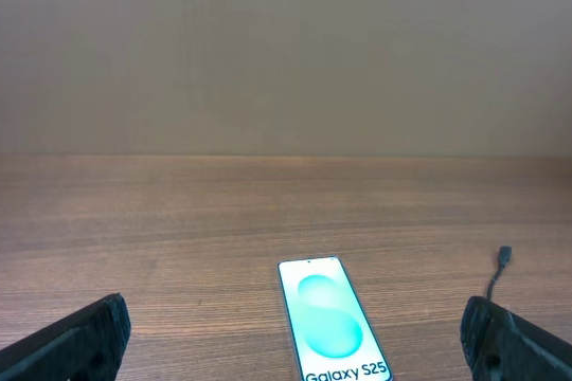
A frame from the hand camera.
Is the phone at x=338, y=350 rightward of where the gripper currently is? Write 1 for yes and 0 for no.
1
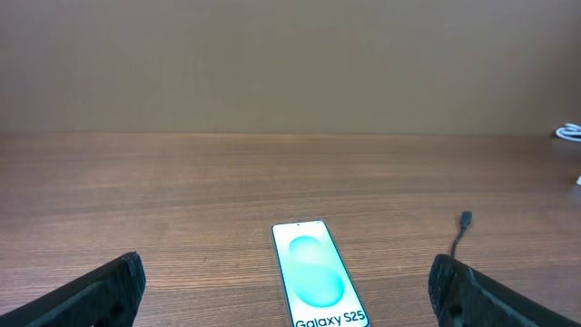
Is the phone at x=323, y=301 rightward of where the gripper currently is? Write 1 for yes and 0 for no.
1
